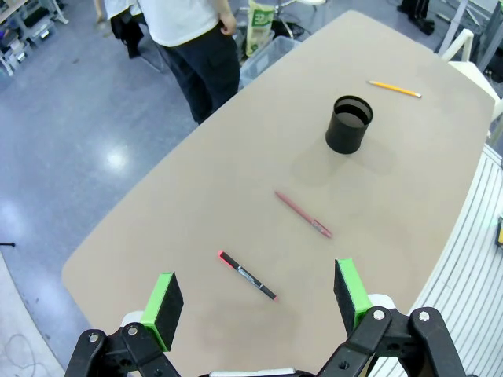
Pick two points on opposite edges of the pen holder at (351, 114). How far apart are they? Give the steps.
True size ≈ 7.3 cm
Edge pixels: (330, 119), (366, 130)
Apparent size = √((366 - 330)² + (130 - 119)²) = 38 px
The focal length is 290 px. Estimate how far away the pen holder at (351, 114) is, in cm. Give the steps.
Distance from the camera = focal length · true size / apparent size = 290 · 7.3 / 38 = 55.7 cm
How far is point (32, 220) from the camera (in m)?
1.617
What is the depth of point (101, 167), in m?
1.728
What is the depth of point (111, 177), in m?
1.693
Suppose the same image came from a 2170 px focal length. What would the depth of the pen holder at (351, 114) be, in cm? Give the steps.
Distance from the camera = focal length · true size / apparent size = 2170 · 7.3 / 38 = 416.9 cm
